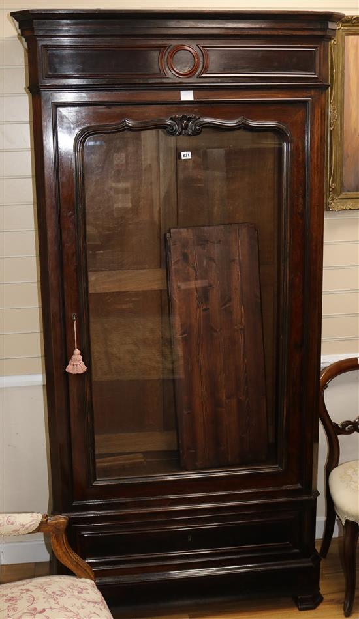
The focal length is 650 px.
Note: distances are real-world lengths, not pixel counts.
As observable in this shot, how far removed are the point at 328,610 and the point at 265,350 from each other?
3.08 feet

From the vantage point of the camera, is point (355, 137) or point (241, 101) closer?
point (241, 101)

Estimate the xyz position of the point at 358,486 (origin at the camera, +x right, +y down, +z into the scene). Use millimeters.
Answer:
(599, 595, 2166)

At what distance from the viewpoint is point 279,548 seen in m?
2.13

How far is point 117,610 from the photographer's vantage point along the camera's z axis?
2.10m

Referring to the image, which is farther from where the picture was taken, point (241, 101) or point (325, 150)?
point (325, 150)

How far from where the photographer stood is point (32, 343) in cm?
233

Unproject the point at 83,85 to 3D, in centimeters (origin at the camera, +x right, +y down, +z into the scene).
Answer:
(-26, -61, 175)

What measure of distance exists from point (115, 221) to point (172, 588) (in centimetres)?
119

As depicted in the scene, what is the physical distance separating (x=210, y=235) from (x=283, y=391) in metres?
0.54

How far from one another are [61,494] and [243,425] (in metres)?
0.60

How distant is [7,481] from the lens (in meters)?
2.43

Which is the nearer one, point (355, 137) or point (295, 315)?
point (295, 315)

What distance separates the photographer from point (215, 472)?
6.67 ft

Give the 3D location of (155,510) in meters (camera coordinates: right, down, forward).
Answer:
(-0.08, 0.63, 2.02)

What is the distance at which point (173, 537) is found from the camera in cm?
207

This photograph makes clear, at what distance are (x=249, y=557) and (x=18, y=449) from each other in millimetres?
929

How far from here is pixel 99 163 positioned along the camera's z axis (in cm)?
183

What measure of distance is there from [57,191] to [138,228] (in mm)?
257

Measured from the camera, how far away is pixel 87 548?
2033 millimetres

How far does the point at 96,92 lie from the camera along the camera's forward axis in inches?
69.5
